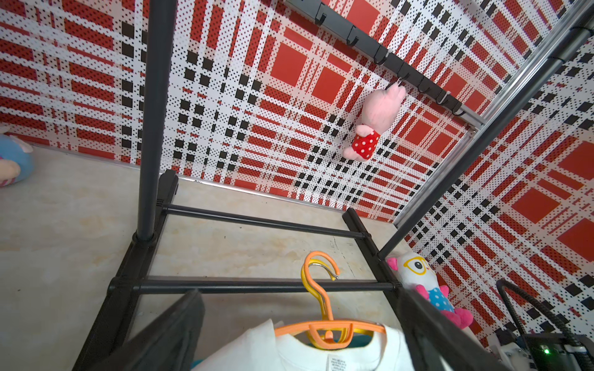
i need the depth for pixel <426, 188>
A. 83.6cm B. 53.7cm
A
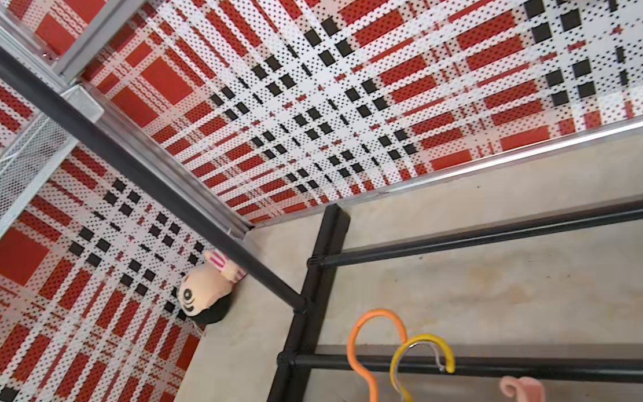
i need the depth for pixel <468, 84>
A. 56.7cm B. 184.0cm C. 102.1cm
A
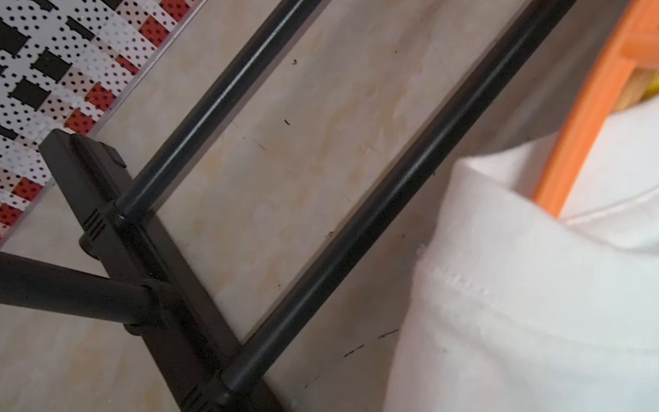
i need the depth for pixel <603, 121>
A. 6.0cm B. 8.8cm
B
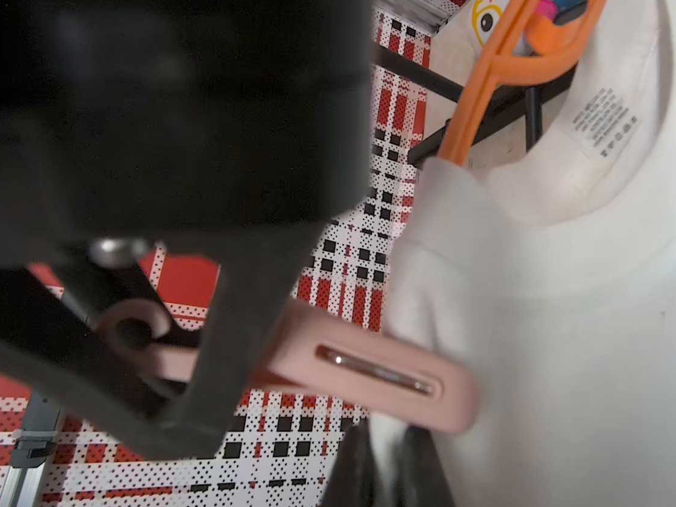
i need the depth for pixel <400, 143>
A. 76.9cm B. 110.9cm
A
